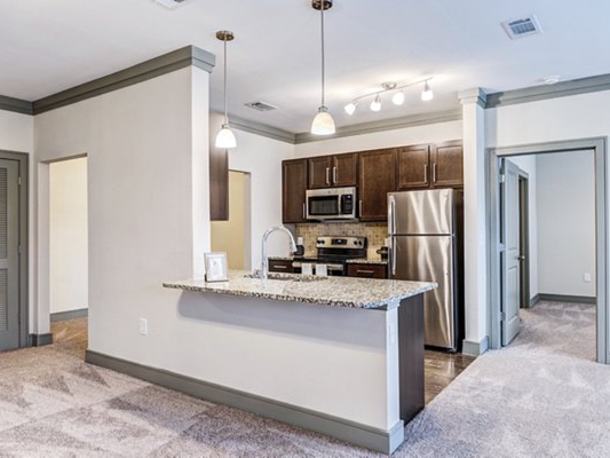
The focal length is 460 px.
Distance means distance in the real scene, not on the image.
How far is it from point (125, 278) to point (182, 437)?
5.41 feet

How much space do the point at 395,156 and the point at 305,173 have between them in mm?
1263

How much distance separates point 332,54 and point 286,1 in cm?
88

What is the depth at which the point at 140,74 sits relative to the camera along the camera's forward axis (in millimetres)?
3712

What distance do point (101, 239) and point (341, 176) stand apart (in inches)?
114

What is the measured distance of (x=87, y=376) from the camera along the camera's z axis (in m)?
3.74

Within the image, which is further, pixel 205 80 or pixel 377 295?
pixel 205 80

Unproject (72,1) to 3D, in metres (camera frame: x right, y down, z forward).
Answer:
(-1.36, -1.33, 2.67)

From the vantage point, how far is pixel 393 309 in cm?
257

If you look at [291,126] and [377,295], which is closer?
[377,295]

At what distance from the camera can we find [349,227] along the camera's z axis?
6.04 metres

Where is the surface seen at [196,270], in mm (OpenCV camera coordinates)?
(-801, 307, 3383)

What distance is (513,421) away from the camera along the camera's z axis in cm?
292

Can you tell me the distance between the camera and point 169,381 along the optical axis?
3476 mm

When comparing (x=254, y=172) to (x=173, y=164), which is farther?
(x=254, y=172)

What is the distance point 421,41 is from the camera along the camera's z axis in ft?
11.0

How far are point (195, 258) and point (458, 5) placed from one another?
7.86ft

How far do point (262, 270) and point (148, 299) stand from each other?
41.1 inches

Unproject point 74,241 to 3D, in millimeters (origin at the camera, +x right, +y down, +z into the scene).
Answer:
(-3169, 166, 6279)

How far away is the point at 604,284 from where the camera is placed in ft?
13.5

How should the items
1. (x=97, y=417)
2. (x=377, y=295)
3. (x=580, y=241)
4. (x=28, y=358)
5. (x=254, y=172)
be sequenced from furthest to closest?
(x=580, y=241), (x=254, y=172), (x=28, y=358), (x=97, y=417), (x=377, y=295)

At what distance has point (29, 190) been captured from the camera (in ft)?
15.5

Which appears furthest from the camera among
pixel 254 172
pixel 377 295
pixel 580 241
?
pixel 580 241
